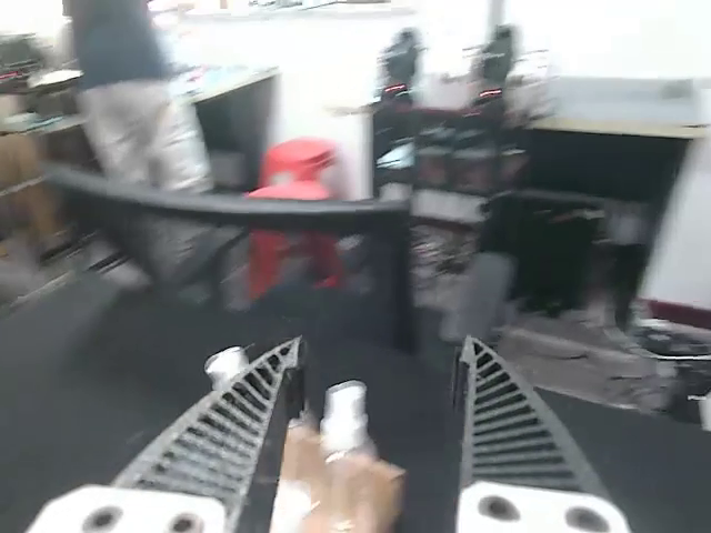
depth to point (591, 193): 1499 millimetres
depth to point (506, 391): 105 millimetres
depth to point (36, 425): 496 millimetres
depth to point (119, 340): 598 millimetres
depth to point (519, 343): 1542 millimetres
depth to point (697, 86): 1425 millimetres
point (114, 283) camera distance: 701 millimetres
